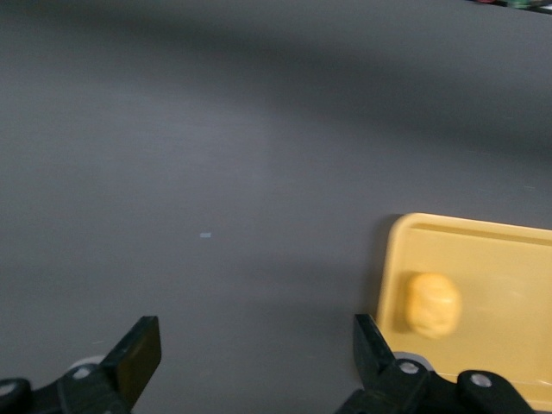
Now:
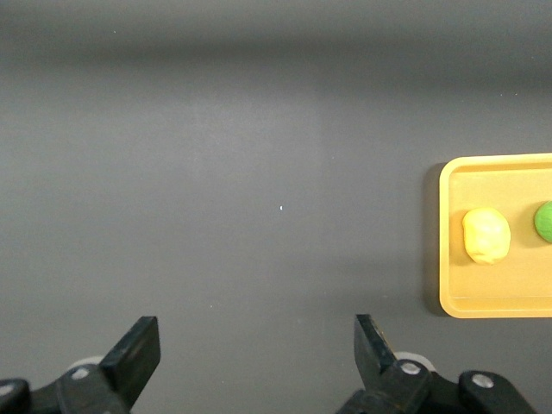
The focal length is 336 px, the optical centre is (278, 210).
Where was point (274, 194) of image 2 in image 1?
[201, 217]
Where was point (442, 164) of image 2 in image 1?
[399, 215]
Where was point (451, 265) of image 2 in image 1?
[392, 330]
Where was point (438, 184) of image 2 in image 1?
[392, 237]
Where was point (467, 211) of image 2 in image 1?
[417, 273]
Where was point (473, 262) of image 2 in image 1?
[413, 332]
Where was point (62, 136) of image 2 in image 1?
out of view
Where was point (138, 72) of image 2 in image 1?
[53, 32]
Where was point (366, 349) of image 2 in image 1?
on the gripper
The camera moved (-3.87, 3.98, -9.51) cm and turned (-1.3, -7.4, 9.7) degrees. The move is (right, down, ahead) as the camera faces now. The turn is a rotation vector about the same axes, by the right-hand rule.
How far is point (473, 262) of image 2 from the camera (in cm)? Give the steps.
In image 1: (413, 332)
Lens distortion: small
Without the rotation = (413, 332) rotated by (1.3, 7.4, -9.7) degrees = (485, 302)
Shift in y = 302 - 262 = 40 px
Pixels from centre = 302 - 210 = 92 px
Depth = (focal length × move down - pixels from centre × move ahead) / shift = (336 × 3.98 - 92 × (-9.51)) / 40 = (1337.28 - (-874.92)) / 40 = 2212.2 / 40 = 55.3 cm
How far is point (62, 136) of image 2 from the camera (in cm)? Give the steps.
In image 1: out of view, so can't triangulate
Depth ≈ 59.8 cm
